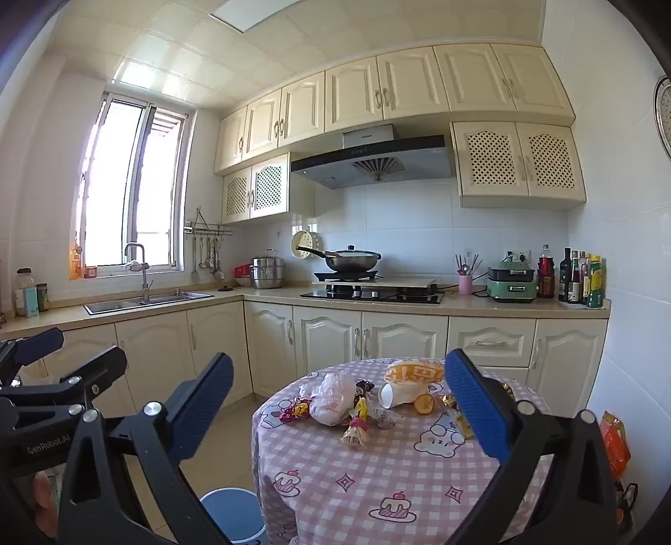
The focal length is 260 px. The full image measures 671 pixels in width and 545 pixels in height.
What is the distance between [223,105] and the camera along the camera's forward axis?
1.703 m

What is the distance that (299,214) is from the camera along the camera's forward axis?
1.832 metres

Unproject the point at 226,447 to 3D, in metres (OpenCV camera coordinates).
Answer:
(-0.615, 0.919, 1.104)

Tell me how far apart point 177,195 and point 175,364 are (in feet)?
4.473

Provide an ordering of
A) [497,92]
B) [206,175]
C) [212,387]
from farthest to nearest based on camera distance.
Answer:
[206,175]
[497,92]
[212,387]

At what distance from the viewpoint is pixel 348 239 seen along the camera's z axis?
1853mm

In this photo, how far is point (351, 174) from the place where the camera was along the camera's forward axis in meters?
1.542

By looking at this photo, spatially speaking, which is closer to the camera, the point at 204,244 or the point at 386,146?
the point at 386,146

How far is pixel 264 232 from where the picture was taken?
2207 mm

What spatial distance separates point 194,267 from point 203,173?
0.797 meters

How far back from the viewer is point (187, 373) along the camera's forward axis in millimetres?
1189

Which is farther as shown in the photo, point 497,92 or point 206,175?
point 206,175

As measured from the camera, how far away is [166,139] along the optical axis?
5.204 ft

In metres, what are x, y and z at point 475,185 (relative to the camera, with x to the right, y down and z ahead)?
(0.712, -0.492, 1.146)

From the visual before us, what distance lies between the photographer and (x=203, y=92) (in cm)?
143.1

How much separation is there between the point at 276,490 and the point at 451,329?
960mm

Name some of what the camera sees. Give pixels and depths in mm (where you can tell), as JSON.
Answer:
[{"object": "orange bag", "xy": [615, 445]}, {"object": "orange-and-white wrapper", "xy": [413, 371], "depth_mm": 459}, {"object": "blue bucket", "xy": [235, 514]}, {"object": "pink checked cloth", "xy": [378, 470], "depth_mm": 286}, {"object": "crumpled white plastic bag", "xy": [331, 398], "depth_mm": 413}, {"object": "tipped white cup", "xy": [392, 395], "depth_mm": 443}]

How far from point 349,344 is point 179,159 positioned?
1.959m
